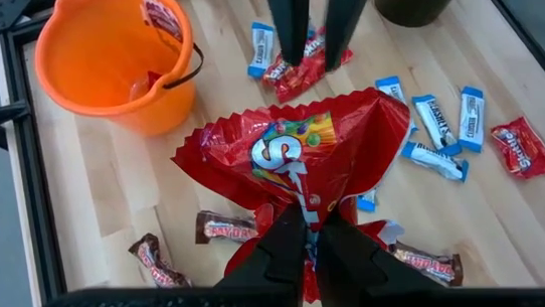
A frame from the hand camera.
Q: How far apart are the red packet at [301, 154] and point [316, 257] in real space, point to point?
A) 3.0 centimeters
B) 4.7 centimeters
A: A
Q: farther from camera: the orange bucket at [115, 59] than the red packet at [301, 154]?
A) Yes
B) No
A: A
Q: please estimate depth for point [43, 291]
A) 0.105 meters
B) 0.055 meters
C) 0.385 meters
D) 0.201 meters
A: C
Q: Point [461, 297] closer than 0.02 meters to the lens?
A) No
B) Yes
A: A
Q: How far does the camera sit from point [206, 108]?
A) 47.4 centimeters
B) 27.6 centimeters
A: A
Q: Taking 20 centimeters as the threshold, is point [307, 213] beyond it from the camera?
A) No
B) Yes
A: A
